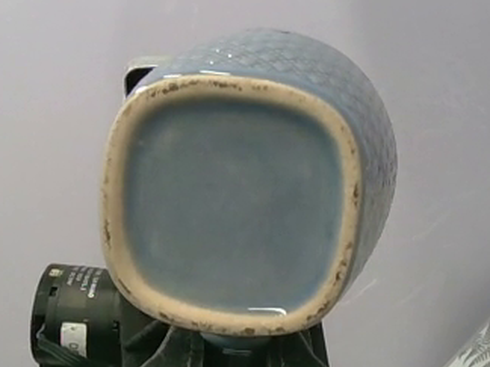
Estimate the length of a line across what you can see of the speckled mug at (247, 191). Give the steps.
Physical size ≈ 5.4 cm
Edge pixels: (232, 334), (265, 30)
Apparent size = √((265 - 232)² + (334 - 30)²) = 306 px
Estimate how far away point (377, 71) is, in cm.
75.1
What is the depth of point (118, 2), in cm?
65.8
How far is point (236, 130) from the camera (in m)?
0.09
